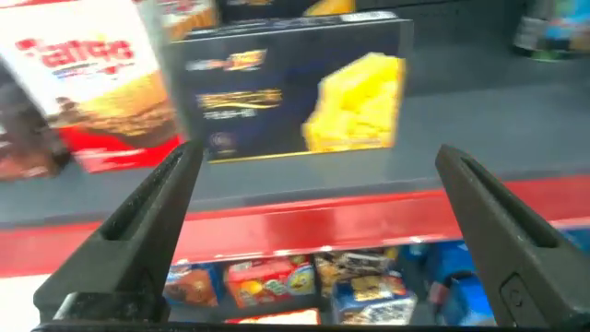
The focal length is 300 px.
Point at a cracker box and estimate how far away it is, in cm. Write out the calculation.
Location: (289, 100)
Edge pixels: (290, 19), (302, 153)
Span in pixels = sqrt((302 - 290)**2 + (153 - 19)**2) = 135 px
Actual span ~ 10.2 cm
Distance from the camera = focal length * actual span / span in pixels = 300 * 10.2 / 135 = 22.7 cm
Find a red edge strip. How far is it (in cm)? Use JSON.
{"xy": [330, 224], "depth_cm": 22.0}
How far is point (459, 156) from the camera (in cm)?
11.3
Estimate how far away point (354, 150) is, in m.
0.254
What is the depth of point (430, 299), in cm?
53.3
